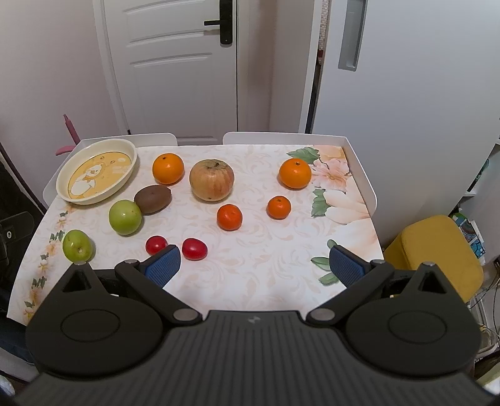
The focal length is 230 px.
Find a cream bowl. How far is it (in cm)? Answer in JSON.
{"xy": [125, 147], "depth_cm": 46.9}
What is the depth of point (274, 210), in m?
0.359
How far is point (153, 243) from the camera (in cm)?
30.3
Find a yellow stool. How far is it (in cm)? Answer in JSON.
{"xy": [434, 239], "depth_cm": 69.1}
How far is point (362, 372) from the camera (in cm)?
3.4
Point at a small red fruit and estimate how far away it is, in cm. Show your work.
Location: (195, 250)
Edges: (194, 238), (194, 260)
Apparent span = 260 - 238 = 22 px
Physical span ≈ 3.0 cm
Depth = focal length * physical span / apparent span = 230 * 3.0 / 22 = 31.4 cm
